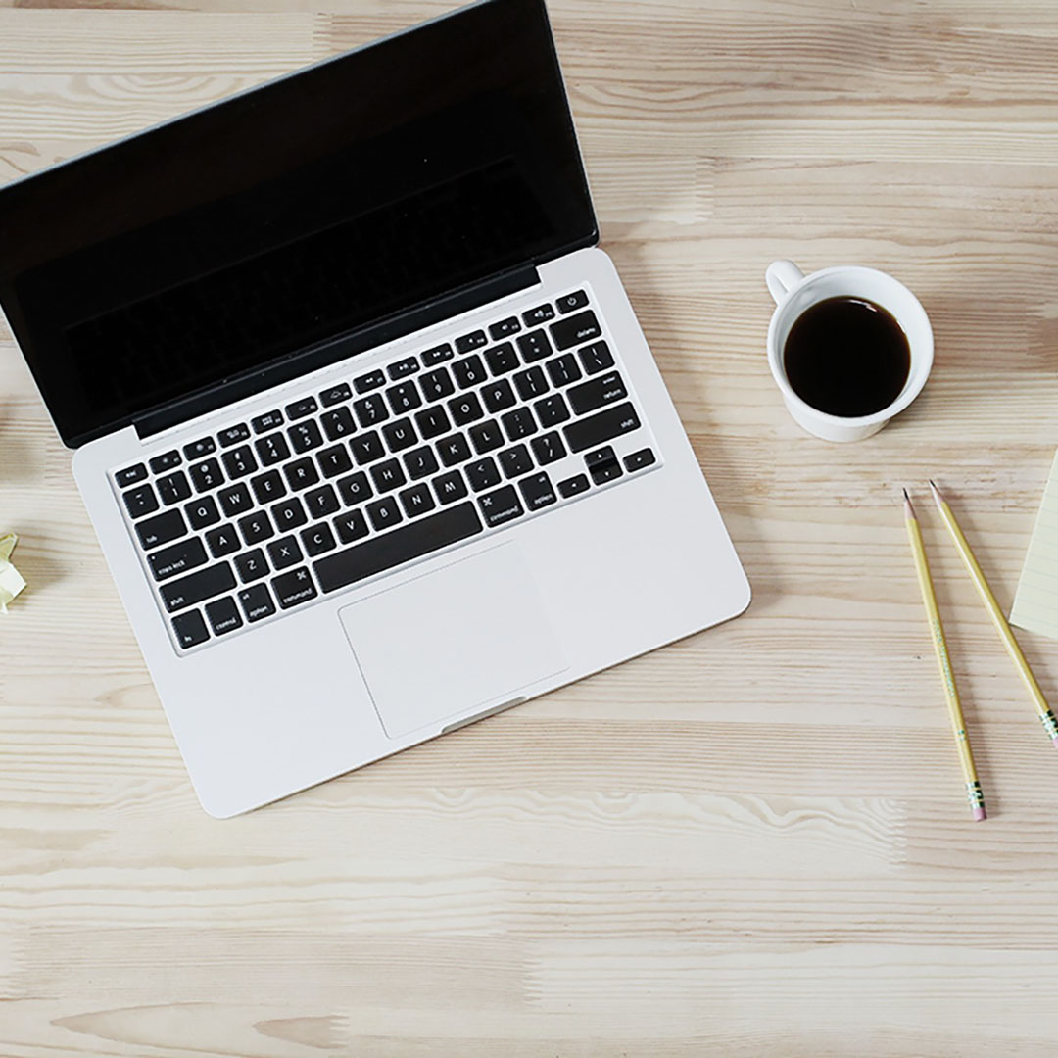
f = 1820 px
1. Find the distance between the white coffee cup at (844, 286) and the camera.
973 mm.
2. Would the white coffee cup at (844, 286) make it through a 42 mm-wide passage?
No.
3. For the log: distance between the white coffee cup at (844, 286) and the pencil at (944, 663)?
212 mm.
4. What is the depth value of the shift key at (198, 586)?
988 mm.
